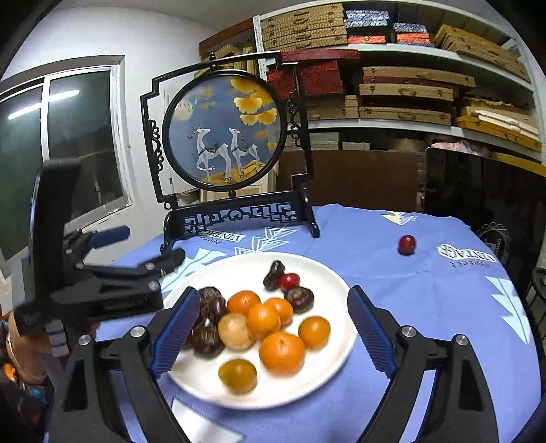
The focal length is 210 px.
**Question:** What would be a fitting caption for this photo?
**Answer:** A robotic gripper reaches towards a plate of fruit on a table, with a decorative framed panel behind it.

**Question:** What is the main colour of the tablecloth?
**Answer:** The tablecloth is mainly blue.

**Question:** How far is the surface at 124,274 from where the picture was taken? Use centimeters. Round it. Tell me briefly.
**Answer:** About 12 centimeters from the camera.

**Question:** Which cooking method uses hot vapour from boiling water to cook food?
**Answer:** Steaming

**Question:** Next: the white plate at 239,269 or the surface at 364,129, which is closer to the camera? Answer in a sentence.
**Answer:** The closer one is the white plate at 239,269.

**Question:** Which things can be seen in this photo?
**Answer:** There is a black gripper, a round plate of fruit, a patterned tablecloth, a round picture in a carved stand, a window, and shelves stacked with boxes.

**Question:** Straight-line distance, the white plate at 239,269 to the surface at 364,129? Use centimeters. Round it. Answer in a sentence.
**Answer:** They're about 108 centimeters apart.

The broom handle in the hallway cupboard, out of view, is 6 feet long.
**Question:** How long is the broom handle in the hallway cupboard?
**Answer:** 6 feet

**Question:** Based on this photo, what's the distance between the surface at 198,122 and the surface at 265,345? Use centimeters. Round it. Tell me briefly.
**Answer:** About 48 centimeters apart.

